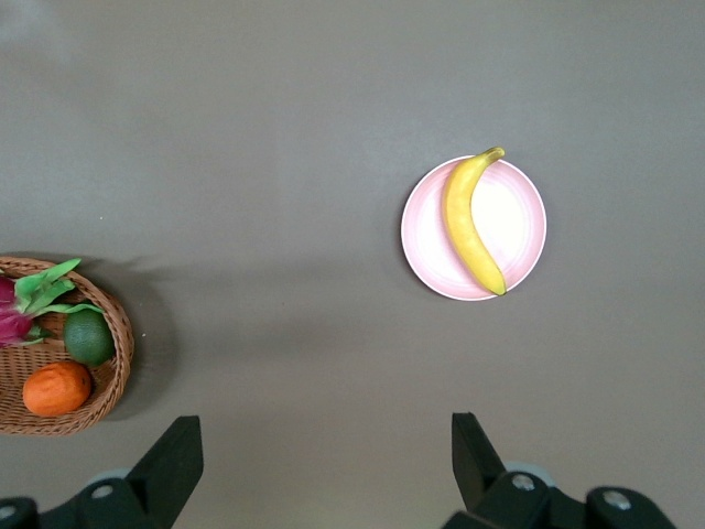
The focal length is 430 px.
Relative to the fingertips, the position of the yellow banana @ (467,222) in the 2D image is higher.
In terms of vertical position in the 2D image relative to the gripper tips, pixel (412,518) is further down.
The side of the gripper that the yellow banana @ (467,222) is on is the right.
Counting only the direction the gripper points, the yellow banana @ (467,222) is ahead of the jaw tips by 0.40 m.
